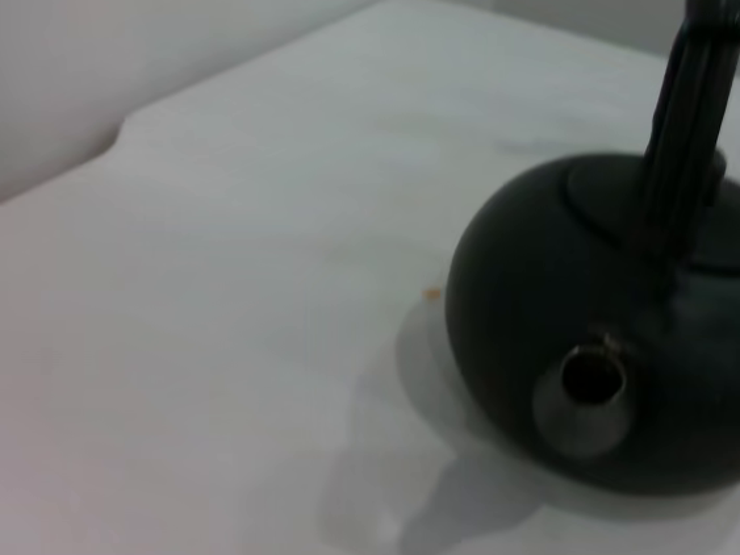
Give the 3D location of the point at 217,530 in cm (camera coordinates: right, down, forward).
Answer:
(-4.6, 7.7, 24.4)

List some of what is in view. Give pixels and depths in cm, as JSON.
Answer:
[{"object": "teapot", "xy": [640, 311], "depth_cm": 22.6}]

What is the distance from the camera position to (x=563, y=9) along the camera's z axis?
822 mm

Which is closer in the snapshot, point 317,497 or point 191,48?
point 317,497

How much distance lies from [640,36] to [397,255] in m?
0.519

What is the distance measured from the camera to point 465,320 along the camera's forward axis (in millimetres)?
269

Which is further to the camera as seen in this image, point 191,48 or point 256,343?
point 191,48

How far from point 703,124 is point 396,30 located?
0.463 m

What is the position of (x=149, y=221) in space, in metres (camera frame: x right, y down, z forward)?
(-0.105, -0.027, 0.380)

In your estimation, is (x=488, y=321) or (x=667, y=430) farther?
(x=488, y=321)

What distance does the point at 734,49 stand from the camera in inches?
8.33

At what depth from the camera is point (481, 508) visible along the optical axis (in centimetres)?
26.2

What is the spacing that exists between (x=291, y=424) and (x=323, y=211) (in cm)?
15.0

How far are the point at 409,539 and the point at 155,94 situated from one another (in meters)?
0.335

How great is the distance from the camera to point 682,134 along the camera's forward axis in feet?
0.720

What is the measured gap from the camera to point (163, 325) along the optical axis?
1.047ft

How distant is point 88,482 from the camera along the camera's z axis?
25.4cm

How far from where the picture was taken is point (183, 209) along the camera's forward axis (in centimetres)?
39.1
